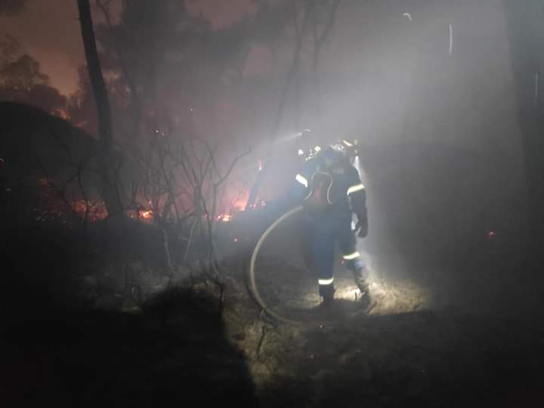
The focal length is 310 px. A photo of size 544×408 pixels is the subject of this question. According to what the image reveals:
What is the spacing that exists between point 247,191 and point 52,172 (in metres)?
10.1

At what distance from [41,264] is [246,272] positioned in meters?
3.10

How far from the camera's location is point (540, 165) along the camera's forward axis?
4.42 meters

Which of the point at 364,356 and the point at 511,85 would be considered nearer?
the point at 364,356

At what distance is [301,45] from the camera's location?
11.4 meters

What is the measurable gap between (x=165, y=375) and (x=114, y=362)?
0.51 meters

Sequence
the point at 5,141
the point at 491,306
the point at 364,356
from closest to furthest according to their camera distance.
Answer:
the point at 364,356, the point at 491,306, the point at 5,141

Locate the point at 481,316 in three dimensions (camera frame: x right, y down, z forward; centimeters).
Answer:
(229, 123, 337)

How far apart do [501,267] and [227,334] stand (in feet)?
14.0

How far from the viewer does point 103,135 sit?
7059mm

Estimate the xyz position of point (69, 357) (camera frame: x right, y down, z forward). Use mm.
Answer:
(-1783, 1357, 2729)

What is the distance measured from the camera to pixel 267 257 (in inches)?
251

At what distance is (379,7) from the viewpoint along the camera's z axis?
14.0m

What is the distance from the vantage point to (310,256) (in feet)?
21.8

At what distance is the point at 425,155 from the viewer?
1036cm

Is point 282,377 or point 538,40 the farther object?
point 538,40

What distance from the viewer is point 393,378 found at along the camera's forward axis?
2611 mm

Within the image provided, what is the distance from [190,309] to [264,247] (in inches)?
125

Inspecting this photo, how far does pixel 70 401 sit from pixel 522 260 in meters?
5.92

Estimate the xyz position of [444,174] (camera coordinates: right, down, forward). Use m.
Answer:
(5.05, -0.87, 9.04)

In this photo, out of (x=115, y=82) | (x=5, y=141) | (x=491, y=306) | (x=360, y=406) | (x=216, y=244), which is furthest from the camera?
(x=115, y=82)

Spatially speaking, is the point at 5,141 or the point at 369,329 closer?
the point at 369,329

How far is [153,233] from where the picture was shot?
679 cm
